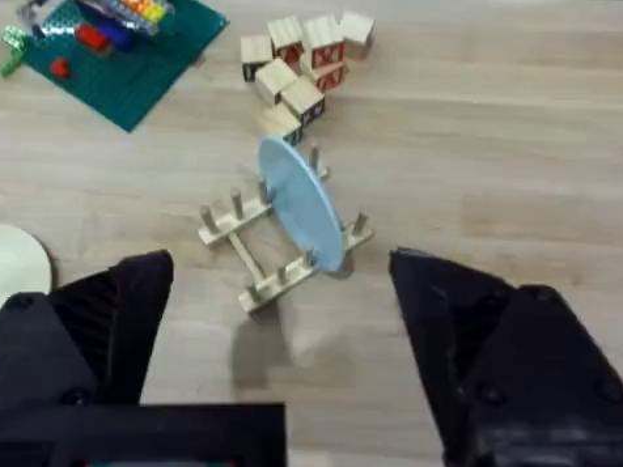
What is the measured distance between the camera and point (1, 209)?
1.377ft

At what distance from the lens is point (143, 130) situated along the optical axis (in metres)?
0.449

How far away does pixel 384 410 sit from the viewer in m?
0.385

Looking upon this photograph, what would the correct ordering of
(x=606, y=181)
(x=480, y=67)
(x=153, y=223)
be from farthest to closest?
(x=480, y=67), (x=606, y=181), (x=153, y=223)

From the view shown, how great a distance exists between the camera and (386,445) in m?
0.377

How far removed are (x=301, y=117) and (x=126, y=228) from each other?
18.7 cm

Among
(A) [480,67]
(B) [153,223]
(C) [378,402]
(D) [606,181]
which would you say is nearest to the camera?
(C) [378,402]

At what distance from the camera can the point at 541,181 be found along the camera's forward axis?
1.472 ft

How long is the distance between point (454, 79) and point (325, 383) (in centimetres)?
31.4

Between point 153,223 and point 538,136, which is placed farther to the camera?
point 538,136

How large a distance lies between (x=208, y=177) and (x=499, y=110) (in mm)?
283

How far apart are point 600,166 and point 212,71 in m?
0.375

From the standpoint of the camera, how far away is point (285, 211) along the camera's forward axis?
0.397 m

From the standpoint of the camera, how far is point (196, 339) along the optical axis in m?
0.394

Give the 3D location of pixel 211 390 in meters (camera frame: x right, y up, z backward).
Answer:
(-0.081, -0.127, -0.383)

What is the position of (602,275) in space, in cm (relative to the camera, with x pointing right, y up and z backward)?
(24.6, -3.5, -42.5)

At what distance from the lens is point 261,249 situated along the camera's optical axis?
0.418m

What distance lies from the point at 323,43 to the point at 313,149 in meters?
0.092

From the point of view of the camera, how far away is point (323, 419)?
0.381m

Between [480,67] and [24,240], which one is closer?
[24,240]

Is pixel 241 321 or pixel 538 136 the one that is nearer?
pixel 241 321

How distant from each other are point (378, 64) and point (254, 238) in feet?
0.712

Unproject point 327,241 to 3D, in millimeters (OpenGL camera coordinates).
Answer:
(11, -5, -340)
